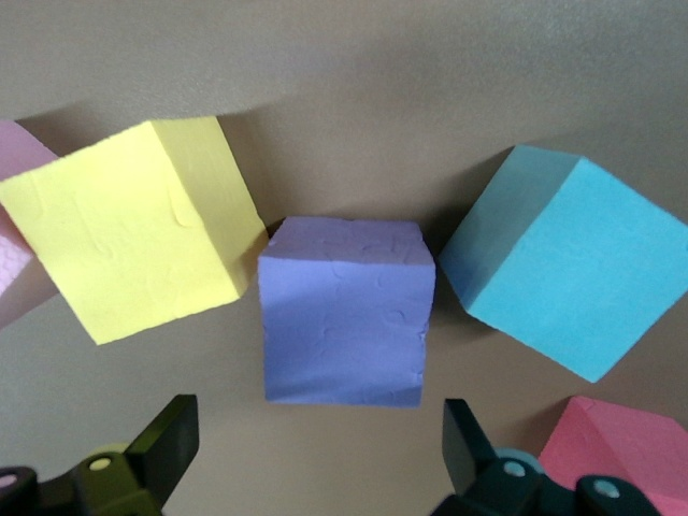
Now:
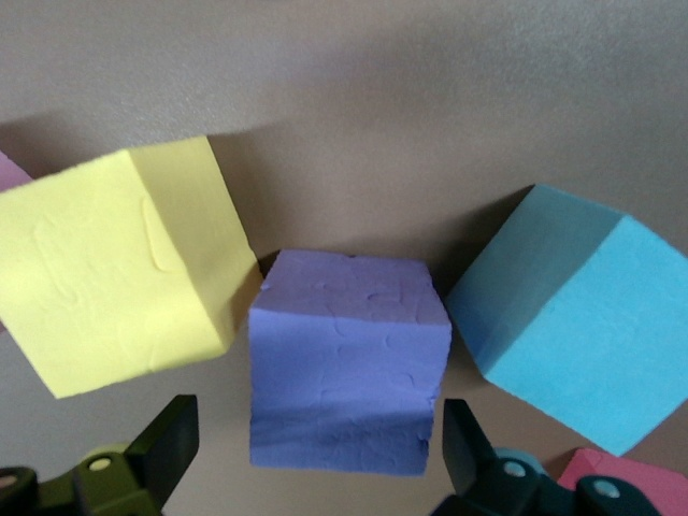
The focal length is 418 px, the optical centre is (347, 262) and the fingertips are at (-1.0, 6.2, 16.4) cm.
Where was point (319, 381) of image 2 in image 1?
[322, 320]
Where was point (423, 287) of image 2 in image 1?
[413, 240]
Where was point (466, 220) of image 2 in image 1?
[453, 183]
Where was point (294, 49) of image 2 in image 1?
[290, 35]
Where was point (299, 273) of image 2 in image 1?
[302, 233]
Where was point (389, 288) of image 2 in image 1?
[382, 241]
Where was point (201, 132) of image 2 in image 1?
[211, 113]
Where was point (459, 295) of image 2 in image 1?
[450, 249]
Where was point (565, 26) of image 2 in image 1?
out of view
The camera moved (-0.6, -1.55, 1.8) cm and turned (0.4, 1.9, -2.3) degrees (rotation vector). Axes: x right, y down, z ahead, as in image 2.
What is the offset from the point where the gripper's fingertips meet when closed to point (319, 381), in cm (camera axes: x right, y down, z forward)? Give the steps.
Match in image 1: (322, 320)
Lens distortion: small
With the camera's turn undone = (322, 320) rotated by (-0.4, -1.9, 2.3) degrees = (306, 322)
Disparity in y = 322 - 381 = -59 px
Pixels from centre = 322 - 262 = 60 px
Depth = (focal length × move down - pixels from centre × move ahead) / disparity = (418 × (-1.55) - 60 × 1.8) / (-59) = (-647.9 - 108) / (-59) = -755.9 / (-59) = 12.8 cm
Right of the camera = (x - centre x) × depth / focal length = (319 - 347) × 12.8 / 418 = -0.9 cm
Down from the camera = (y - centre y) × depth / focal length = (381 - 262) × 12.8 / 418 = 3.6 cm
Offset = (right, down, depth) - fingertips = (-0.9, 3.6, 12.8) - (-1.0, 6.2, 16.4) = (0.1, -2.6, -3.6) cm
Between the fingers? no
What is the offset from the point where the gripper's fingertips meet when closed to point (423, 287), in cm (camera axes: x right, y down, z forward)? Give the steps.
Match in image 1: (413, 240)
Lens distortion: small
With the camera's turn undone = (413, 240) rotated by (-0.4, -1.9, 2.3) degrees = (400, 245)
Disparity in y = 245 - 287 = -42 px
Pixels from centre = 245 - 262 = -17 px
Depth = (focal length × move down - pixels from centre × move ahead) / disparity = (418 × (-1.55) - (-17) × 1.8) / (-42) = (-647.9 - (-30.6)) / (-42) = -617.3 / (-42) = 14.7 cm
Right of the camera = (x - centre x) × depth / focal length = (423 - 347) × 14.7 / 418 = 2.7 cm
Down from the camera = (y - centre y) × depth / focal length = (287 - 262) × 14.7 / 418 = 0.9 cm
Offset = (right, down, depth) - fingertips = (2.7, 0.9, 14.7) - (-1.0, 6.2, 16.4) = (3.7, -5.3, -1.7) cm
Between the fingers? no
